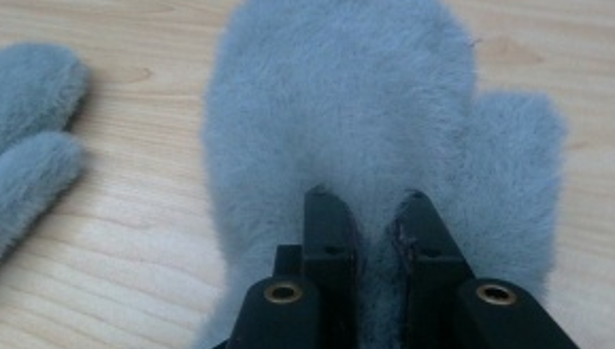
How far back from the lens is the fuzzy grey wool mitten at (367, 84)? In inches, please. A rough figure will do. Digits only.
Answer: 5
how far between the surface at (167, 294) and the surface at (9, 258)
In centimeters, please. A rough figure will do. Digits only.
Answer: 7
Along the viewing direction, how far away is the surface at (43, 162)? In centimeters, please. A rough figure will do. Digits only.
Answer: 20
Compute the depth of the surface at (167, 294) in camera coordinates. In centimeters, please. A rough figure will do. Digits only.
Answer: 18
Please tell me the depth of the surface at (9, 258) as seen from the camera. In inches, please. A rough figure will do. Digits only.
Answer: 8
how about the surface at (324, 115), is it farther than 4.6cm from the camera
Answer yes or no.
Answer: yes
